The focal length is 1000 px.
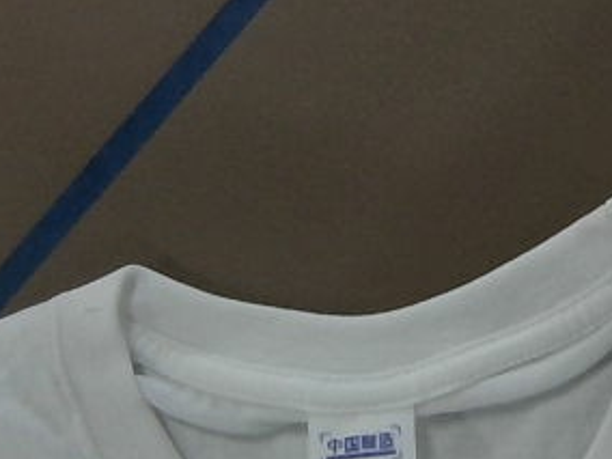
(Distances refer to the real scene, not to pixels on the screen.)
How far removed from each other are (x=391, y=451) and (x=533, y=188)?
0.083 m

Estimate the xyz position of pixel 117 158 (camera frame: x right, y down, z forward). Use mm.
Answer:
(-58, -22, 319)

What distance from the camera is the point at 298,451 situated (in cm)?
28.9

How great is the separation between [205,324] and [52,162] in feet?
0.245

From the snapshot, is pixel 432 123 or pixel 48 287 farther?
pixel 48 287

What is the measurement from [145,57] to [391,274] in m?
0.104

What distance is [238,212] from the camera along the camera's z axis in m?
0.306

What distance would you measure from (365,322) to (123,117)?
0.333 feet

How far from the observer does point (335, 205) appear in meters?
0.297

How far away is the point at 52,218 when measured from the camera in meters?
0.325

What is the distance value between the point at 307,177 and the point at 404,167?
0.030 metres

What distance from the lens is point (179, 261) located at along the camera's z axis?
0.311 m

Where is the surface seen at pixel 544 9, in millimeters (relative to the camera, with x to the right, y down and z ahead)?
(68, -63, 279)

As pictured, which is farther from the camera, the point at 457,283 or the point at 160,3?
the point at 160,3

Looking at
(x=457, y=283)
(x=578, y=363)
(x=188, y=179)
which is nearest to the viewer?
(x=578, y=363)

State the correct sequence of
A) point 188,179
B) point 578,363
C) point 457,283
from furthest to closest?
point 188,179
point 457,283
point 578,363

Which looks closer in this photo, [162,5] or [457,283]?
[457,283]

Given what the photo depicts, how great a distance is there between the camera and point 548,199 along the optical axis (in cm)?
27.7

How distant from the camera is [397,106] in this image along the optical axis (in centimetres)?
29.2

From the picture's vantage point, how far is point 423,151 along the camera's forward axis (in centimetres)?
28.9

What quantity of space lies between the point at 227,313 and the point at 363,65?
83 millimetres

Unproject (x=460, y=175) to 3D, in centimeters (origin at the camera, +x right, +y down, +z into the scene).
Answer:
(4.4, -1.5, 28.5)

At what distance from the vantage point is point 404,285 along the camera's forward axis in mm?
290
